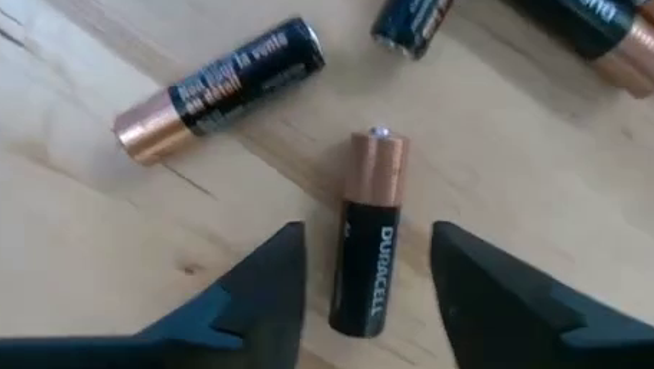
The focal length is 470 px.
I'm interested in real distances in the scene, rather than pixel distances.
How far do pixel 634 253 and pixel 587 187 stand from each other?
23mm

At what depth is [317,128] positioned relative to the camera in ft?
0.382

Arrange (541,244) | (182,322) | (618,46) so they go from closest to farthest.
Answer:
(182,322)
(618,46)
(541,244)

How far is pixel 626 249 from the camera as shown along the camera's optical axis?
0.408ft

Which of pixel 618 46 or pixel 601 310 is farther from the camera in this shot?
pixel 618 46

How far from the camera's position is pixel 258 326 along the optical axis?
62 millimetres

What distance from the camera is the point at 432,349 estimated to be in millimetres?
128

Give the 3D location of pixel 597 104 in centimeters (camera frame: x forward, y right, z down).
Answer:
(11.7, 6.9, -2.1)

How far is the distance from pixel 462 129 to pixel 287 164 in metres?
0.045

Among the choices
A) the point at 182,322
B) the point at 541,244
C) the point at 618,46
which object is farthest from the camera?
the point at 541,244

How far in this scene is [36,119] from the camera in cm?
11.4

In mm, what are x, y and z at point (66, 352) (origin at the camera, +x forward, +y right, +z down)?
(35, -19, 12)

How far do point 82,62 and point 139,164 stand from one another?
0.028 metres

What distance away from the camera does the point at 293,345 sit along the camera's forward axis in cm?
8.7

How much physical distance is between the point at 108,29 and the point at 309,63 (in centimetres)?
5.0

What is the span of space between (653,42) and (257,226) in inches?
4.05

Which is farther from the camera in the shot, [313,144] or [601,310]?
[313,144]

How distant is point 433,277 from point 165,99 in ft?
0.240

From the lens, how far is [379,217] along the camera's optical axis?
4.29 inches

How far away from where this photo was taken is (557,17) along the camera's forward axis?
0.338ft

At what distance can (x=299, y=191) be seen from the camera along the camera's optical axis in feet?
0.391

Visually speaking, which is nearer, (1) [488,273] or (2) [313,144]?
(1) [488,273]

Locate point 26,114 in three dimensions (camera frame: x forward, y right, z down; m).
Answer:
(0.114, -0.074, -0.017)
